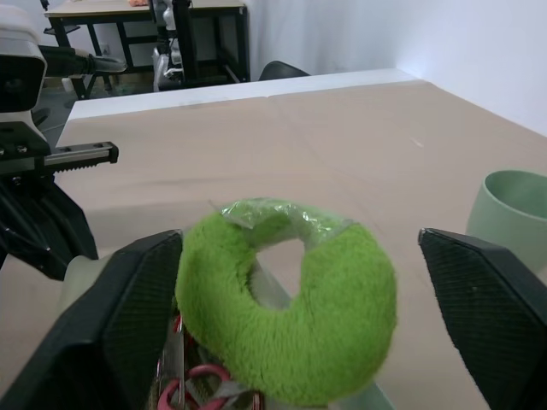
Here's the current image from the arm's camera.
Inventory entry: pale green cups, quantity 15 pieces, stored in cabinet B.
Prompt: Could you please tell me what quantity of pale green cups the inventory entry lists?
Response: The inventory entry lists 15 pieces.

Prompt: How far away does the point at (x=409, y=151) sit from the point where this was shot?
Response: 50.6cm

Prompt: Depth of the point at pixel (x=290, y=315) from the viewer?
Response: 9.6cm

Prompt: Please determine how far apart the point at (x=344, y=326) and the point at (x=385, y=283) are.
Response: 1.7cm

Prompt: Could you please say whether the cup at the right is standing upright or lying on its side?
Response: Standing upright

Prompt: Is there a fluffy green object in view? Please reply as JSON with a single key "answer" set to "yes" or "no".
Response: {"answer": "yes"}

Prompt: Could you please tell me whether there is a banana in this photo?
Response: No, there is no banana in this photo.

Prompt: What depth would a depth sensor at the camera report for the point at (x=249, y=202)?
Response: 10.8cm

